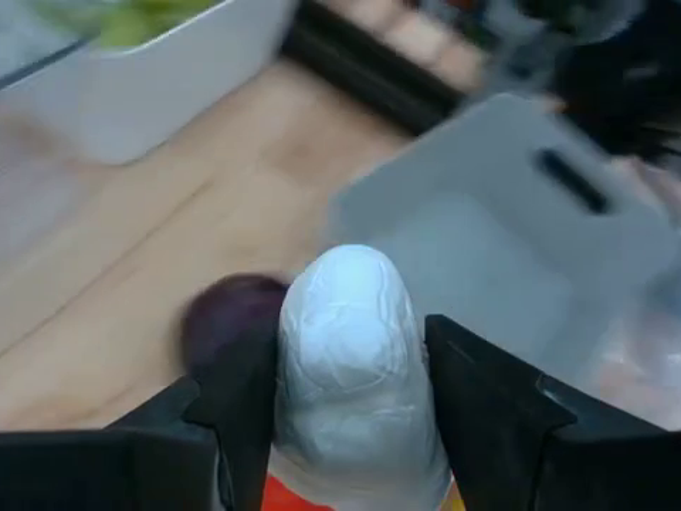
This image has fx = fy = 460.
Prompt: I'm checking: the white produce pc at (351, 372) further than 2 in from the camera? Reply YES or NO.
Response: YES.

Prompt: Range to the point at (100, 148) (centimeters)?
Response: Somewhere near 24.1 cm.

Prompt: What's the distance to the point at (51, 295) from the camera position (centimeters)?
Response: Its depth is about 20.4 cm.

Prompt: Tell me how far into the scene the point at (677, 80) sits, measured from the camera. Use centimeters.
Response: Somewhere near 26.3 cm.

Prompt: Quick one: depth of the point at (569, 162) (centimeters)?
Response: Somewhere near 30.1 cm.

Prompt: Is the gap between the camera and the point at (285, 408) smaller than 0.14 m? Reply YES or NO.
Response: YES.

